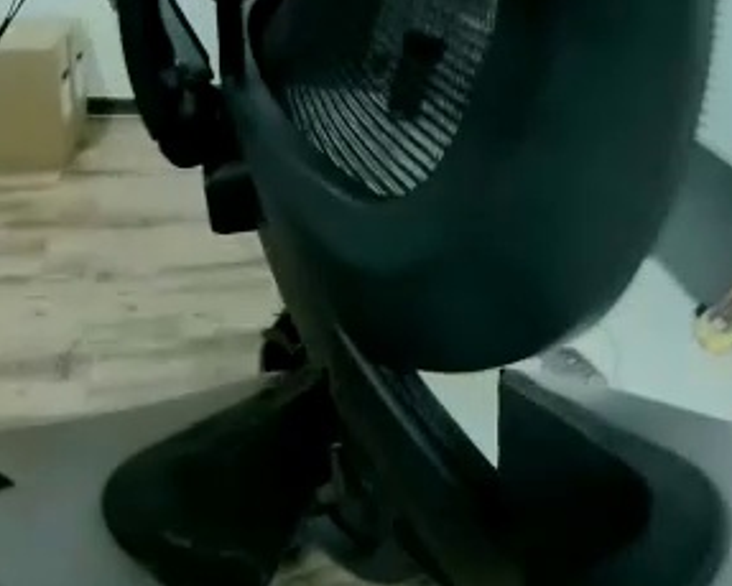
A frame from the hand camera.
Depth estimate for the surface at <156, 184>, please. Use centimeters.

about 146.9 cm

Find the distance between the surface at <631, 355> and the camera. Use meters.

about 0.506 m

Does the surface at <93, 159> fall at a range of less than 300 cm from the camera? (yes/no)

yes

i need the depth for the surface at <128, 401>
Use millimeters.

about 988 mm

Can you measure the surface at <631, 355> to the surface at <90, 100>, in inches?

about 89.9 in

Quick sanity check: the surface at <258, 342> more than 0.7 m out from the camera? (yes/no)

yes

